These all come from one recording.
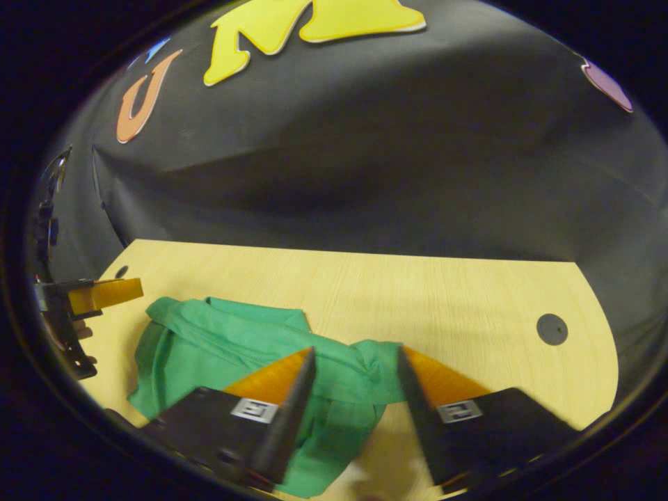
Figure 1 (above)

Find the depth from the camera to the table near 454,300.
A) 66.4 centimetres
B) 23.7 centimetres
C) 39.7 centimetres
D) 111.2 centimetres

B

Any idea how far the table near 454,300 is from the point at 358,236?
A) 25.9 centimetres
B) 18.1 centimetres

B

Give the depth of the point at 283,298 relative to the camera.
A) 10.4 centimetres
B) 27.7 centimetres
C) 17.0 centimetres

B

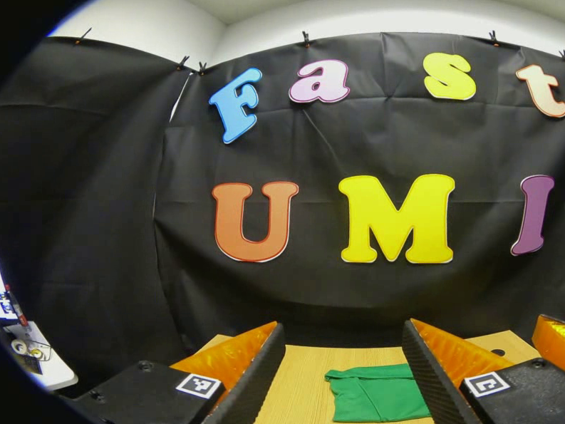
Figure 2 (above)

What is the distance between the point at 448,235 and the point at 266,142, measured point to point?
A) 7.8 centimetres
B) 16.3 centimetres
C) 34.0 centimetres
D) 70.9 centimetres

D

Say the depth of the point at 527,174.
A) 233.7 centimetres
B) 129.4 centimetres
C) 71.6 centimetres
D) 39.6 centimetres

D

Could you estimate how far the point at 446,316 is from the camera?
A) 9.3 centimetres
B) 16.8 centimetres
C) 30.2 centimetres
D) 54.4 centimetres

D

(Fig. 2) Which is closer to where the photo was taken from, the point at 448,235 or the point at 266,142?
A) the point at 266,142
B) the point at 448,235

B

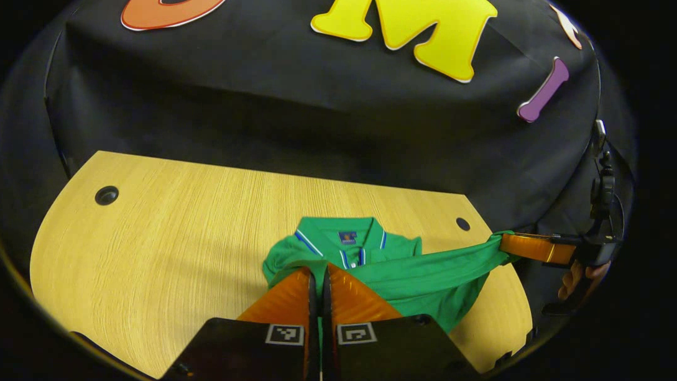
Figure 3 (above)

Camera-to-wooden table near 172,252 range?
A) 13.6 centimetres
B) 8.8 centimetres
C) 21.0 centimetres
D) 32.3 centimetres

C

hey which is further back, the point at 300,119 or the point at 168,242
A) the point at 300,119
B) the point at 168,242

A

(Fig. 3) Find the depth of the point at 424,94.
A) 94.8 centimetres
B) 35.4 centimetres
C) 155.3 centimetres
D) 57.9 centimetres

B

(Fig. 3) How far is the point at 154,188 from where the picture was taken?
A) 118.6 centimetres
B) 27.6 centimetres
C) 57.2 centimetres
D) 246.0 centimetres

B

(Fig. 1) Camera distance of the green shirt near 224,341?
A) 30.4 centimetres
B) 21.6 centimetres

B

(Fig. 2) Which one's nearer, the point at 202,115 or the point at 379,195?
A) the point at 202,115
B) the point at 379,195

B

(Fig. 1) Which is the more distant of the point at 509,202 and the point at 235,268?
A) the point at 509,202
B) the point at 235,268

B

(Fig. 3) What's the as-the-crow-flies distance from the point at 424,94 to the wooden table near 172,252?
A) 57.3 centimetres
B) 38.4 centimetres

A

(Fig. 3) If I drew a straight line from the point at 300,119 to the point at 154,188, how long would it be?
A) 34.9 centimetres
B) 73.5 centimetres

A

